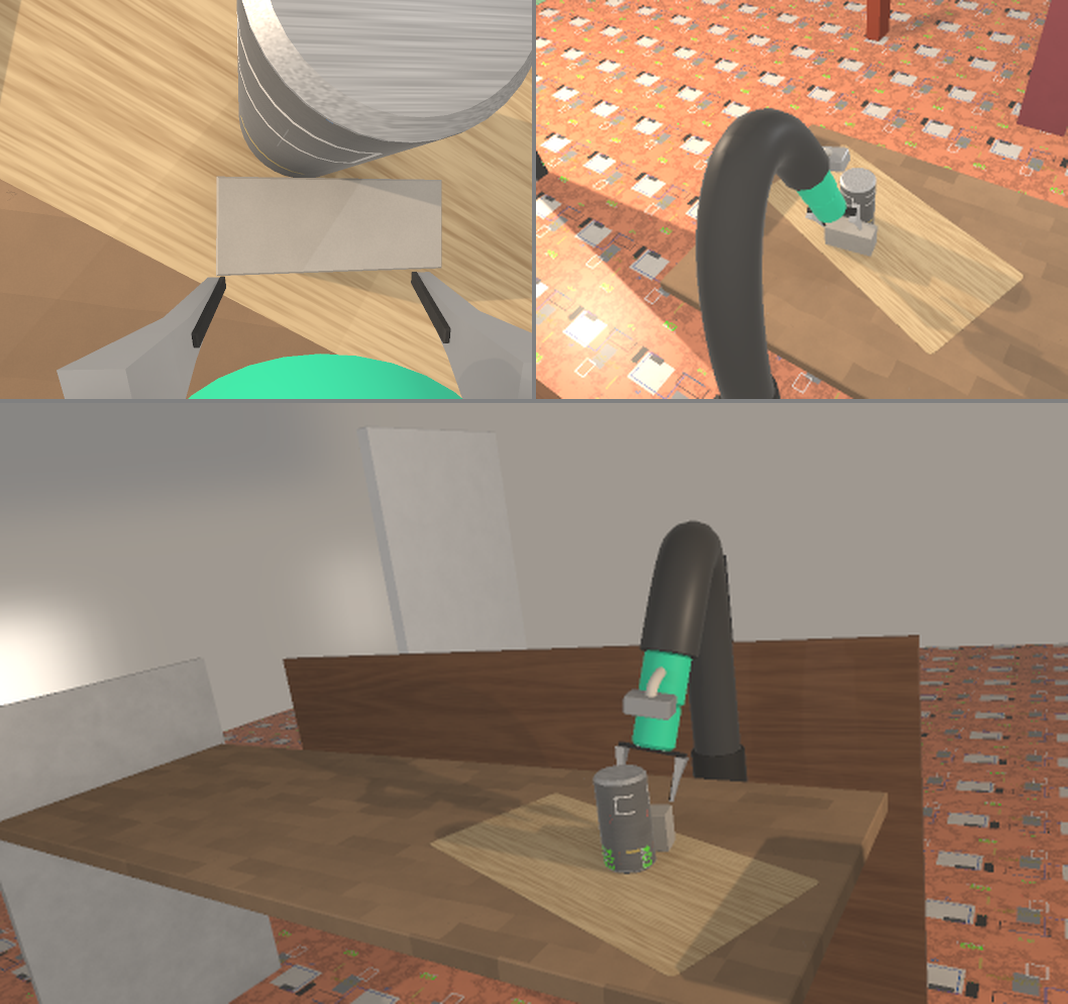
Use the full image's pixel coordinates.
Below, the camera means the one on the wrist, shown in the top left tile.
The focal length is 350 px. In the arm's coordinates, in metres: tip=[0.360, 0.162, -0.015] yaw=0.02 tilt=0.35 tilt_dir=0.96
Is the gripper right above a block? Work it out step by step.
Block: pixel (326, 224)
Where the gripper would land: (310, 272)
Error right in the image ≈ 0.007 m
Error up in the image ≈ 0.018 m
Image right, in the arm's axes = (cos(yaw), sin(yaw)) = (cos(0.02), sin(0.02)) = (1.000, 0.020)
Image up, in the arm's axes = (-sin(yaw), cos(yaw)) = (-0.020, 1.000)
Move = error right * image right + error up * image up = 0.007 * (1.000, 0.020) + 0.018 * (-0.020, 1.000) = (0.007, 0.018) m
Target = tip + move = (0.360, 0.162) + (0.007, 0.018) = (0.367, 0.180) m
Length of the move = sqrt(0.007^2 + 0.018^2) = 0.019 m
Lined up (within 0.02 m)? 0.019 < 0.02, so yes
